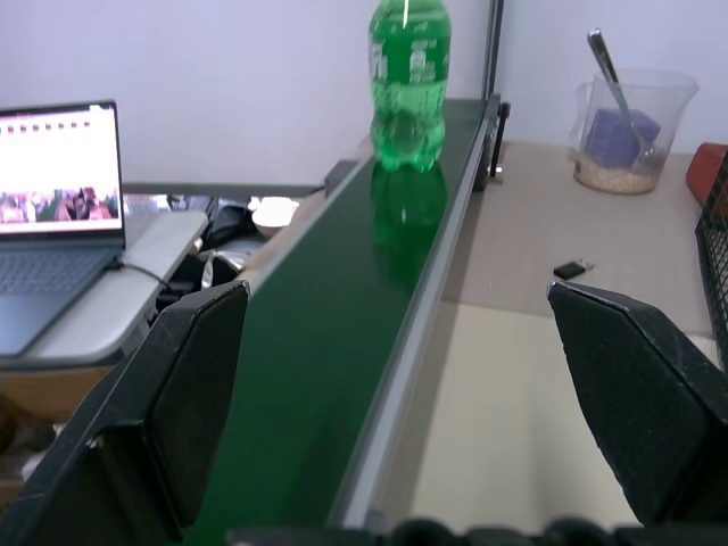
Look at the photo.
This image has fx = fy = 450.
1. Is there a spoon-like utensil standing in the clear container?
Yes, a utensil with a metallic handle is leaning in the clear container.
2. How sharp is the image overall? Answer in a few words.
Slightly soft and blurry.
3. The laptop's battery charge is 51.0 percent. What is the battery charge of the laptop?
The laptop's battery charge is 51.0 percent.
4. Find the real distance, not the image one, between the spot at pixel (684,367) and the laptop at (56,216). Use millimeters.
Around 877 millimetres
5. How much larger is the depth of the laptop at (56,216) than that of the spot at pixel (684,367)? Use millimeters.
Around 669 millimetres
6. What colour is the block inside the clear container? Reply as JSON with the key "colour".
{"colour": "purple"}
